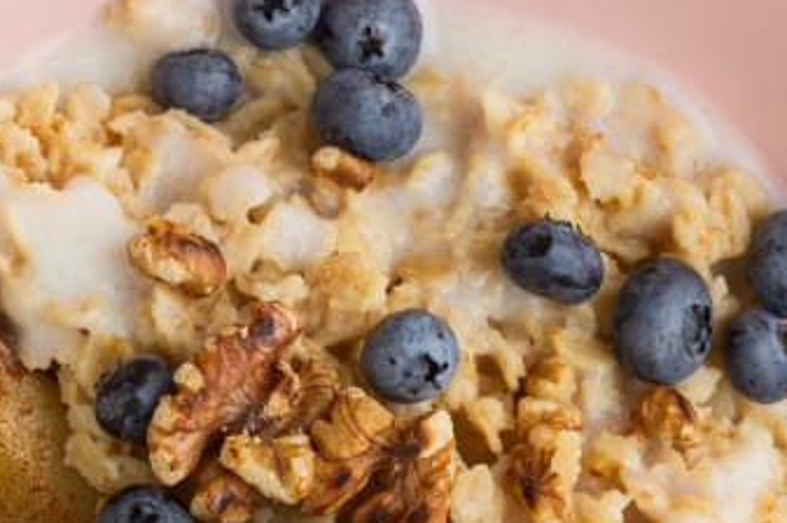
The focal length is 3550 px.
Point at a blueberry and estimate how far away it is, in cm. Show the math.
Pixel: (664, 321)
Edge pixels: (659, 381), (669, 257)
Span in pixels = sqrt((669 - 659)^2 + (381 - 257)^2) = 124 px
True span: about 1.8 cm
Depth = focal length * true span / span in pixels = 3550 * 1.8 / 124 = 51.5 cm
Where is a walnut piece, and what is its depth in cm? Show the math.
Pixel: (218, 391)
Edge pixels: (152, 470), (286, 309)
Span in pixels = sqrt((286 - 152)^2 + (470 - 309)^2) = 209 px
True span: about 2.9 cm
Depth = focal length * true span / span in pixels = 3550 * 2.9 / 209 = 49.3 cm
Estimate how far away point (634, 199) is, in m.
0.511
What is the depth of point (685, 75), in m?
0.535
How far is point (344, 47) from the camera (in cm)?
51.7
